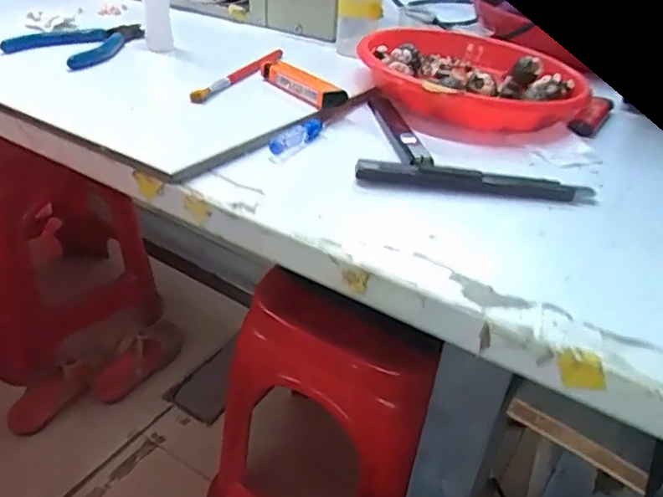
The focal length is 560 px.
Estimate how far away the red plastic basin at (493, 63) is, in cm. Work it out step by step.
Edge pixels: (356, 53), (591, 99)
Actual size across the view ≈ 18.7 cm
Size in the image = √((591 - 356)² + (99 - 53)²) = 239 px
Depth = focal length × actual size / size in the image = 560 × 18.7 / 239 = 43.8 cm
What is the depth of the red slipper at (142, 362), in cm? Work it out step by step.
Edge pixels: (94, 397), (177, 327)
Actual size across the view ≈ 23.3 cm
Size in the image = √((177 - 94)² + (397 - 327)²) = 109 px
Depth = focal length × actual size / size in the image = 560 × 23.3 / 109 = 119.7 cm
